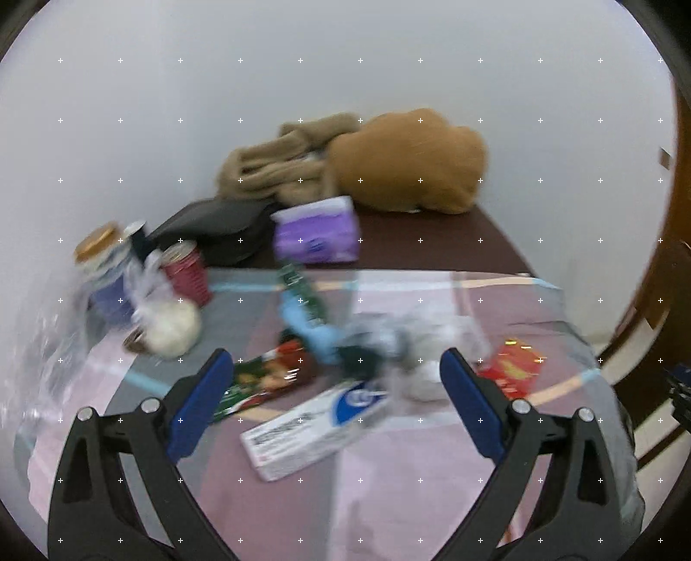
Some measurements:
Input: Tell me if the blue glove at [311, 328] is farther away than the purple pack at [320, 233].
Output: no
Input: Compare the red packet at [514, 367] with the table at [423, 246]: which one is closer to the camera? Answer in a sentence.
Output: Looking at the red packet at [514, 367] and the table at [423, 246], what sits nearer the lens is the red packet.
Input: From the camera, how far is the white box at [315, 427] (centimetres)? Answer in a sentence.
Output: Seen from the camera, the white box at [315, 427] lies at a depth of 19.9 cm.
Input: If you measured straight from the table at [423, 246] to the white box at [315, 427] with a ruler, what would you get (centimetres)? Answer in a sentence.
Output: The Euclidean distance from the table at [423, 246] to the white box at [315, 427] measures 37.8 cm.
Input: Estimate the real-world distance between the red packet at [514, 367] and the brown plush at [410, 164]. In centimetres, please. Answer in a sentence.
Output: The actual distance between the red packet at [514, 367] and the brown plush at [410, 164] is close to 46.4 cm.
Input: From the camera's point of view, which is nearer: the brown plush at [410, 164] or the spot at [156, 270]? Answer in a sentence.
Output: Of the brown plush at [410, 164] and the spot at [156, 270], nearest the camera position is the spot at [156, 270].
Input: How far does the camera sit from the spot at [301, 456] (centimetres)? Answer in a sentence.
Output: The estimated depth of the spot at [301, 456] from the camera is 18.4 cm.
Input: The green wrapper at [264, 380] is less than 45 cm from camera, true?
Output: yes
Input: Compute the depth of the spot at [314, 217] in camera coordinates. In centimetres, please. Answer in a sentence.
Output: The spot at [314, 217] lies at roughly 43.5 cm from the camera.
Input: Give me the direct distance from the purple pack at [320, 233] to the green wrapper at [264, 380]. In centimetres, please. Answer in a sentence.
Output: The distance from the purple pack at [320, 233] to the green wrapper at [264, 380] is 25.1 cm.
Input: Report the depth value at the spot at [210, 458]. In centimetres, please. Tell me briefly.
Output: The scene depth at the spot at [210, 458] is 18.7 cm.
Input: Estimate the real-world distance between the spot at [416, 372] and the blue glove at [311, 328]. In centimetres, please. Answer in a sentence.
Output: The estimated distance from the blue glove at [311, 328] to the spot at [416, 372] is 11.9 cm.
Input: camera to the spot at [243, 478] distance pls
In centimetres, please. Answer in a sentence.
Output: The camera is separated from the spot at [243, 478] by 17.4 cm.
